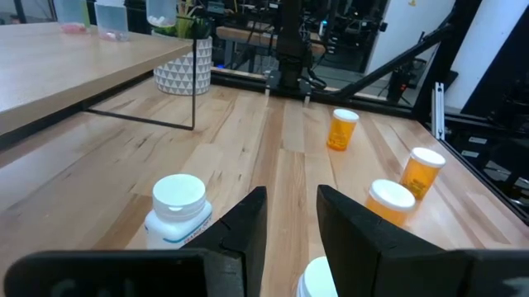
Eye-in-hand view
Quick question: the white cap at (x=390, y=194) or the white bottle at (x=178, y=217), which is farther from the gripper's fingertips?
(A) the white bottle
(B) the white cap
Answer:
B
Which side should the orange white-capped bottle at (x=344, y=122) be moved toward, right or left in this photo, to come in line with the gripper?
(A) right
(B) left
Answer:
B
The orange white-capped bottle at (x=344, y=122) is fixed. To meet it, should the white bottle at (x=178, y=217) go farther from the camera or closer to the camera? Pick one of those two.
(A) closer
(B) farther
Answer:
B
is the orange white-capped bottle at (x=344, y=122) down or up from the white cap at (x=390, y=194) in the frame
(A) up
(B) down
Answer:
A
